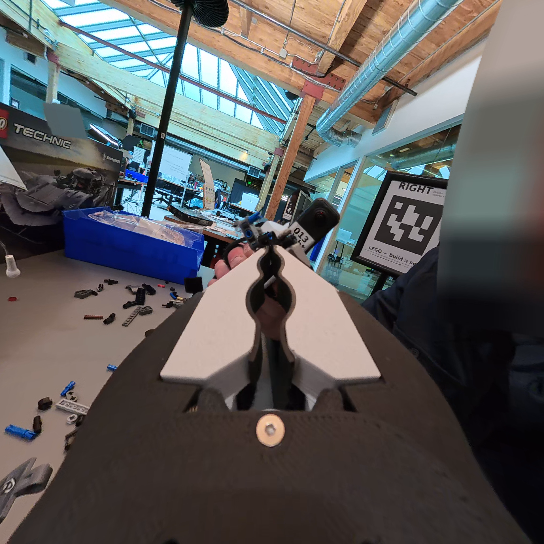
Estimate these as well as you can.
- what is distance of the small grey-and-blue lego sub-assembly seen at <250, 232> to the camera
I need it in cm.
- Roughly 15.9 cm
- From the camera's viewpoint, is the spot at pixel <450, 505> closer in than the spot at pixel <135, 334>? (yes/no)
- Yes
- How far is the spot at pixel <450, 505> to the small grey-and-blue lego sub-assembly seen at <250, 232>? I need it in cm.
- Roughly 14.5 cm
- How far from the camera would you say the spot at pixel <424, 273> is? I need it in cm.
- Roughly 38.0 cm
